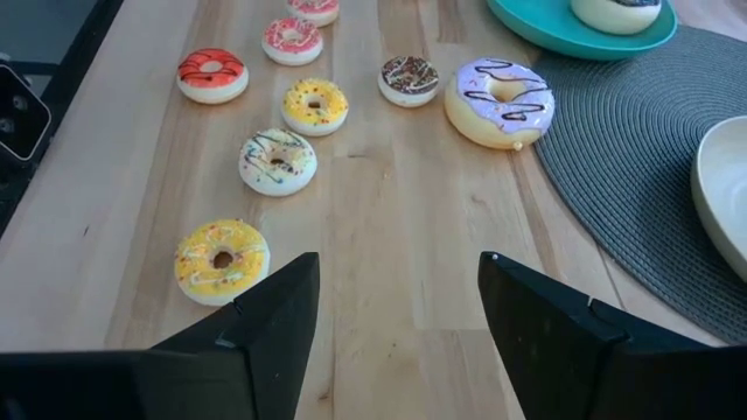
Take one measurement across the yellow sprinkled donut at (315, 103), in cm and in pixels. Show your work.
Physical span ~ 4.6 cm
Edges: (283, 101), (347, 114)
Apparent span = sqrt((347 - 283)**2 + (114 - 101)**2) = 65 px
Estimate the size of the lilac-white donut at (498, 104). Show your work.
Physical span ~ 8.0 cm
Edges: (446, 89), (551, 119)
Apparent span = sqrt((551 - 446)**2 + (119 - 89)**2) = 109 px
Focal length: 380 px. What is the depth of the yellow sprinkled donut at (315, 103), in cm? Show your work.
Distance = focal length * physical span / apparent span = 380 * 4.6 / 65 = 26.9 cm
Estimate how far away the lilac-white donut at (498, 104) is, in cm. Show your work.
Distance = focal length * physical span / apparent span = 380 * 8.0 / 109 = 27.9 cm
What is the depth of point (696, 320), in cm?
23.2
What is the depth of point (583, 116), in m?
0.321
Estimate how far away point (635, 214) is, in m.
0.272
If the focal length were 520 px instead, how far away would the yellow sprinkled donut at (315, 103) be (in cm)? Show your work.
Distance = focal length * physical span / apparent span = 520 * 4.6 / 65 = 36.8 cm
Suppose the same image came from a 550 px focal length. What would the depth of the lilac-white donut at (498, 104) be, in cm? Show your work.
Distance = focal length * physical span / apparent span = 550 * 8.0 / 109 = 40.4 cm
